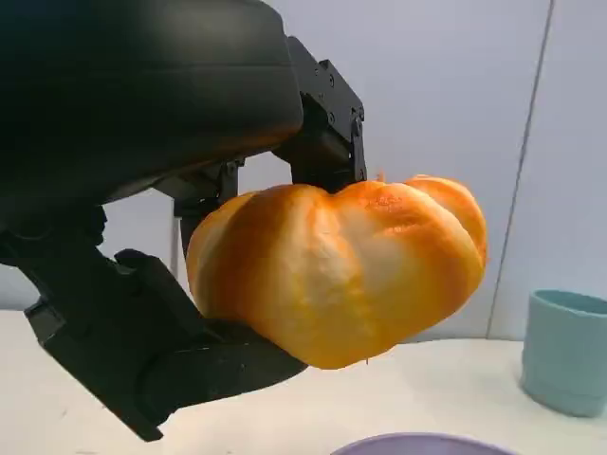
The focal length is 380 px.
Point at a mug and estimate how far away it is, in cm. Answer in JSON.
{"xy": [564, 352], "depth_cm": 31.9}
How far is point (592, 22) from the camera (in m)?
0.376
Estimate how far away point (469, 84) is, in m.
0.383
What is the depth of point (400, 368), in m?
0.400
